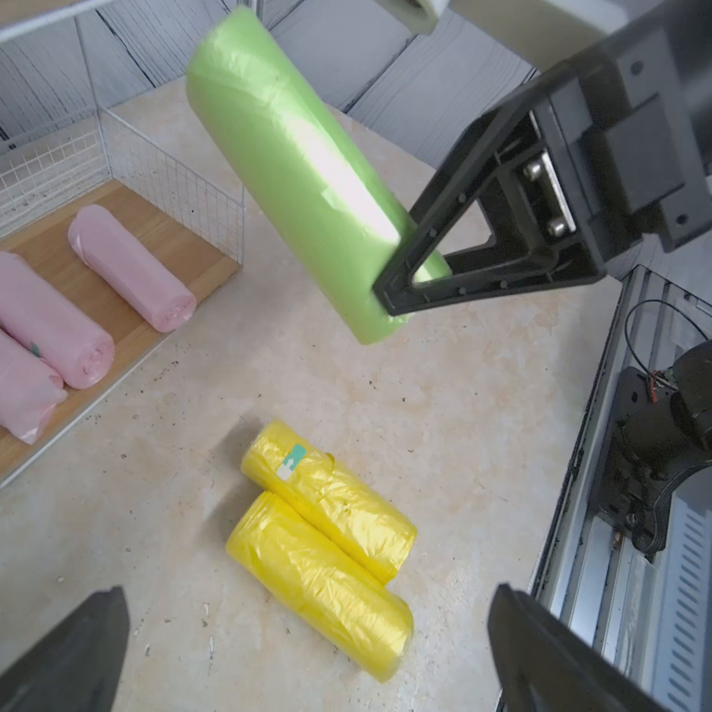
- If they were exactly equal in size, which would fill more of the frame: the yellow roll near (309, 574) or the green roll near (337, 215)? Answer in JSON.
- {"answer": "the green roll"}
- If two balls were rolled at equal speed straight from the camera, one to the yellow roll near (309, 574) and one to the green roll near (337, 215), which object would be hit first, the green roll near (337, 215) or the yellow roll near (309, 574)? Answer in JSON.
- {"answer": "the green roll"}
